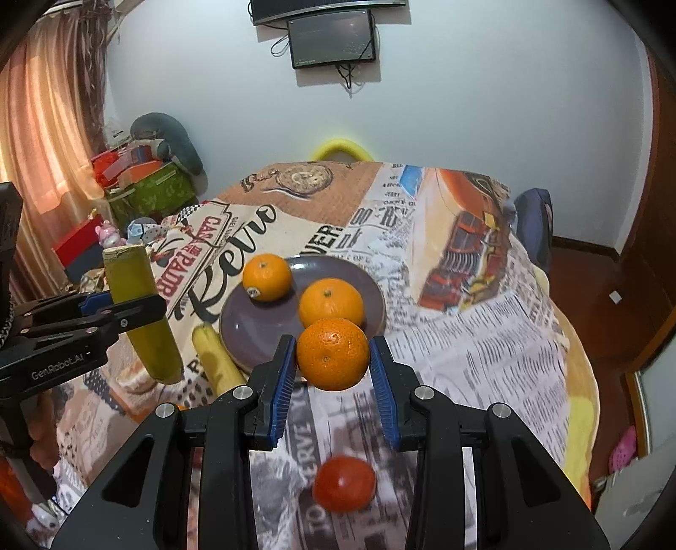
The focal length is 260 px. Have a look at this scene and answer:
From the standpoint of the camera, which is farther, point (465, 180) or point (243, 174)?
point (243, 174)

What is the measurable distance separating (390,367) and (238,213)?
1.654 feet

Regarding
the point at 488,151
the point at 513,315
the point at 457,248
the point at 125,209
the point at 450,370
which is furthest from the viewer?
the point at 125,209

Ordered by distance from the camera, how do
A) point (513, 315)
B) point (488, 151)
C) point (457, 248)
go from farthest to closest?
1. point (488, 151)
2. point (457, 248)
3. point (513, 315)

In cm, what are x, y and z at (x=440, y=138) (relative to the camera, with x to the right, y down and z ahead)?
(54.6, -70.1, 107.6)

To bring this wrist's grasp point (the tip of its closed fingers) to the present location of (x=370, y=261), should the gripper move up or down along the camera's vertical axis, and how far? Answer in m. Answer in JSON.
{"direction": "up", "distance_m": 0.064}

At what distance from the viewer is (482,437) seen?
0.056 m

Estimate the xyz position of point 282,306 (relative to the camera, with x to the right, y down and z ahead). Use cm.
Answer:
(-5.9, 3.3, 32.0)

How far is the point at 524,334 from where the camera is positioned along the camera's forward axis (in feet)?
0.771

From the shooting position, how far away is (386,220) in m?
0.446

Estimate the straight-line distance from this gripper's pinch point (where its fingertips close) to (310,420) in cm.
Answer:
12.4

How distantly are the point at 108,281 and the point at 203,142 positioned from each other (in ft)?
5.175

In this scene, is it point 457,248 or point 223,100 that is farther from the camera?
point 223,100

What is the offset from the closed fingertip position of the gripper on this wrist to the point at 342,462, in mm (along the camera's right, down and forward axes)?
(7, 96, 27)

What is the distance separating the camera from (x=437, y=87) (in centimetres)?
90.5

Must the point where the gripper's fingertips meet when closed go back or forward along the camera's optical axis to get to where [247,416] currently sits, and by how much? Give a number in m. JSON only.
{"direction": "back", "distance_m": 0.062}

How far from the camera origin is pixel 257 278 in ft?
0.994

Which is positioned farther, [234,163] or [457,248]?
[234,163]

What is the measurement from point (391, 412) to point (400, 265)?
30.5cm

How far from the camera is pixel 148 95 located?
108.9 cm

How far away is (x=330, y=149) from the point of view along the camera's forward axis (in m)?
1.217

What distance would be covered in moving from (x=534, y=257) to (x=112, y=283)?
1.471 metres

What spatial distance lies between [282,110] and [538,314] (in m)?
1.382

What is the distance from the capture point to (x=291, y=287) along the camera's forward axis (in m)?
0.342

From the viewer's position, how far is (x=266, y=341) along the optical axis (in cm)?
28.2

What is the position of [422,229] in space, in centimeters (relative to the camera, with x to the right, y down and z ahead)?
(15.4, -8.4, 41.3)

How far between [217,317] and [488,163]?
1.401 meters
